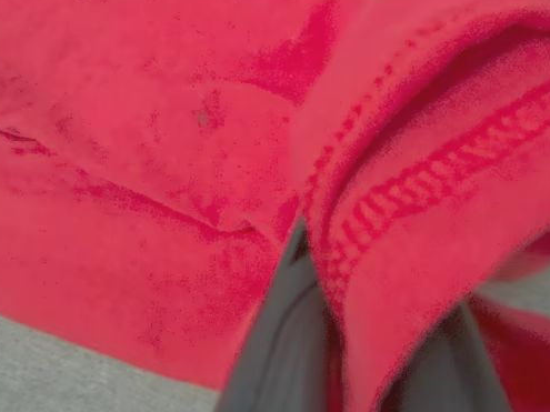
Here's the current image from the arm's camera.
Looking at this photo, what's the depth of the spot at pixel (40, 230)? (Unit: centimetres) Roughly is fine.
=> 21 centimetres
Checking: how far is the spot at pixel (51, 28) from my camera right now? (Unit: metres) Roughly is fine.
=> 0.22 metres
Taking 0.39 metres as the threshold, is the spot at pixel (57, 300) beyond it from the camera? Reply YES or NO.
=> NO
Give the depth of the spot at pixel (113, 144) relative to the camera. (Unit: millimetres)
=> 199 millimetres
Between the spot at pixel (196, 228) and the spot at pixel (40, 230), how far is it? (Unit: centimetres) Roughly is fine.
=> 6 centimetres
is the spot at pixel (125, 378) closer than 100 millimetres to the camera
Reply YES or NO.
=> NO
